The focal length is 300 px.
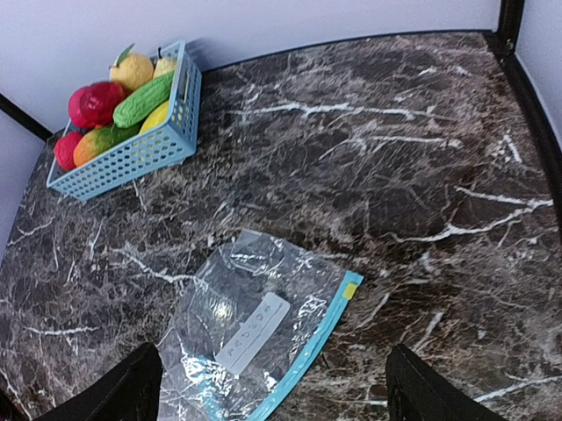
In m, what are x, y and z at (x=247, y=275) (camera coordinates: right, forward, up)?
(-0.026, 0.307, -0.067)

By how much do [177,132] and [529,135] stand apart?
43.9 cm

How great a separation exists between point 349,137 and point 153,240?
0.938 ft

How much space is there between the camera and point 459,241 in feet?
0.81

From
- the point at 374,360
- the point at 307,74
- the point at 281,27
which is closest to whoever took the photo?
the point at 374,360

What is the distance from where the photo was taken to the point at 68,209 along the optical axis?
50.9 centimetres

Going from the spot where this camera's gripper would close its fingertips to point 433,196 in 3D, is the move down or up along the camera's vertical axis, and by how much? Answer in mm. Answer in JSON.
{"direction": "up", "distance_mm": 66}

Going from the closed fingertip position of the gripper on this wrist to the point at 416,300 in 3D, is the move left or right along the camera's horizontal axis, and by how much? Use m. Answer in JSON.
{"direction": "right", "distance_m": 0.130}

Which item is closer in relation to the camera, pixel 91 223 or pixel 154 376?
pixel 154 376

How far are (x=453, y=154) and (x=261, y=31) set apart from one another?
1.198 ft

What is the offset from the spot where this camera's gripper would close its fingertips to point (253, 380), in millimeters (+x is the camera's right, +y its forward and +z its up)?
(-19, 168, -113)

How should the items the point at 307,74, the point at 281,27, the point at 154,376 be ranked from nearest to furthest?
1. the point at 154,376
2. the point at 307,74
3. the point at 281,27

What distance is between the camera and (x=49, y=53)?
481 mm

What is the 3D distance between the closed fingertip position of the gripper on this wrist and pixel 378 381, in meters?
0.19

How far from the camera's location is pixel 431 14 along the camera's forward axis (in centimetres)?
36.0

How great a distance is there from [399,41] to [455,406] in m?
0.47

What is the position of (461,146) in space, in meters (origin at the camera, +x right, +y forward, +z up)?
(0.208, 0.283, 0.071)

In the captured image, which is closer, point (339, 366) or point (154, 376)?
point (154, 376)

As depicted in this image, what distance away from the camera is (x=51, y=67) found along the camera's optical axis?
1.706 feet

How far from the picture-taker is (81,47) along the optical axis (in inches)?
18.81

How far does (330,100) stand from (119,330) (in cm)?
41.5

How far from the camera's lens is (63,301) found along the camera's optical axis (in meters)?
0.41

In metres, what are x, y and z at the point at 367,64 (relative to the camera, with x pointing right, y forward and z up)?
(0.135, 0.380, 0.209)

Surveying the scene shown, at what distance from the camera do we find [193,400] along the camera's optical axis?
0.27m

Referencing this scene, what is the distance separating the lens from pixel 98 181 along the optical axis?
43.9cm

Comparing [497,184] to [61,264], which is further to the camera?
[61,264]

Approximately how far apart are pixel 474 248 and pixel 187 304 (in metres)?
0.31
